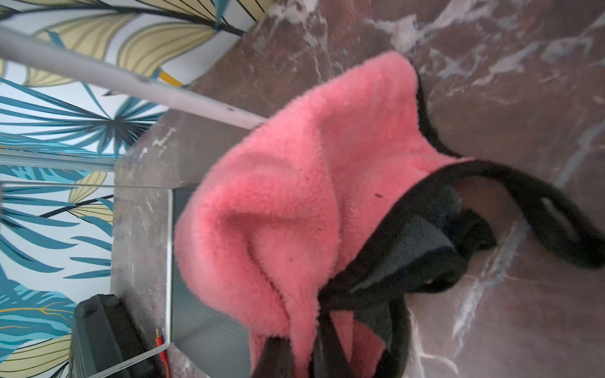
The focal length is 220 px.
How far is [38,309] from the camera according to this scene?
55.4 cm

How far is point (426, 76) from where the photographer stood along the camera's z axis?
4.91 inches

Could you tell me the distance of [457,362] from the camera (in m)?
0.11

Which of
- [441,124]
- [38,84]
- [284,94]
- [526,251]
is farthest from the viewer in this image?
[38,84]

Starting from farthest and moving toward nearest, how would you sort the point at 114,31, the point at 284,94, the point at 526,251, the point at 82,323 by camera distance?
the point at 82,323, the point at 114,31, the point at 284,94, the point at 526,251

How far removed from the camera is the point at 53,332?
567 millimetres

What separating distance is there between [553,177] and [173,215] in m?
0.40

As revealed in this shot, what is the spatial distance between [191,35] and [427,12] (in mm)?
267

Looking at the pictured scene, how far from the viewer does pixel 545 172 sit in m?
0.10

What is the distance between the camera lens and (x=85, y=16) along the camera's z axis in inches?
9.24

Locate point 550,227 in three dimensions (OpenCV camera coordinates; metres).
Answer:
(0.102, 0.015, 0.092)

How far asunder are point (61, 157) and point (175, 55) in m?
0.57

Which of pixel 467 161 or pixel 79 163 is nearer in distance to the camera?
pixel 467 161

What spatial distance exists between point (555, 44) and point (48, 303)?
95.2cm

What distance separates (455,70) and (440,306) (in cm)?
11.7

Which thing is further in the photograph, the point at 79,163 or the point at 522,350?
the point at 79,163

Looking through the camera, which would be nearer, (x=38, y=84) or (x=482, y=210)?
(x=482, y=210)

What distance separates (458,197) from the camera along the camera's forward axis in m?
0.11

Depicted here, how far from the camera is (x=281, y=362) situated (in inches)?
2.54

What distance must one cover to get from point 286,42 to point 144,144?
1.377 feet

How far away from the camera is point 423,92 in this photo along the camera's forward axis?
0.12m

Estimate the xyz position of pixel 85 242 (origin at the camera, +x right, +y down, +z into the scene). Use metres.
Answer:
(-0.621, 0.142, 0.632)

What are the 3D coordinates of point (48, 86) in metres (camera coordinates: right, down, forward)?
(-0.391, -0.147, 0.332)
